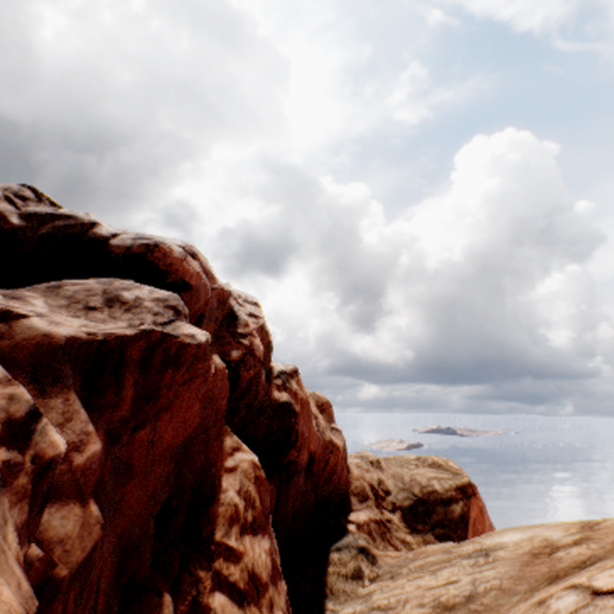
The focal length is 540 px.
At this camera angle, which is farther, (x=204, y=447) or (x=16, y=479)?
(x=204, y=447)

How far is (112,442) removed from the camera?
860cm

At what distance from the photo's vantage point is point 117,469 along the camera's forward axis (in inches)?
340

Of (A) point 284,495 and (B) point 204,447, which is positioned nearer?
(B) point 204,447

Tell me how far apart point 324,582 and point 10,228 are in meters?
13.4

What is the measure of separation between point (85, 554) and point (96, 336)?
3440 millimetres

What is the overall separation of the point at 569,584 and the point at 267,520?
288 inches

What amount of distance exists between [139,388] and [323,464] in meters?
14.3

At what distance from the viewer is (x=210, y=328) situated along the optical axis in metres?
17.2

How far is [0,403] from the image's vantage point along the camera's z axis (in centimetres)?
415

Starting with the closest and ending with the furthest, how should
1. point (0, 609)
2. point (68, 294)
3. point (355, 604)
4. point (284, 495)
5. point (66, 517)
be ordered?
point (0, 609)
point (66, 517)
point (68, 294)
point (355, 604)
point (284, 495)

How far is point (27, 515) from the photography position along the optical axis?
407 cm

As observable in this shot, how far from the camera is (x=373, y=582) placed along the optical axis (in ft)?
55.6

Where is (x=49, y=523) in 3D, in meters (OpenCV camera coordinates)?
(-2.75, 2.37, 5.96)

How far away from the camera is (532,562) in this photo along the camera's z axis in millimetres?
12866

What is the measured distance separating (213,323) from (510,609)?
1140cm

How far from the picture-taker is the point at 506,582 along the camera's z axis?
12.4 meters

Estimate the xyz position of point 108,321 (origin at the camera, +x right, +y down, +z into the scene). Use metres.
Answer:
(-3.59, 0.31, 10.21)

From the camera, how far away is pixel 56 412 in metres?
6.99

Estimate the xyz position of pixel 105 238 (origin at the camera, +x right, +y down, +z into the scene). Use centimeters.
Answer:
(-480, -159, 1354)

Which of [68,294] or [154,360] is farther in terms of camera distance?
[68,294]

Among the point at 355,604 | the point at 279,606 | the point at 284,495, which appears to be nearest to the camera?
the point at 279,606

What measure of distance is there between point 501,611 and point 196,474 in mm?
7481
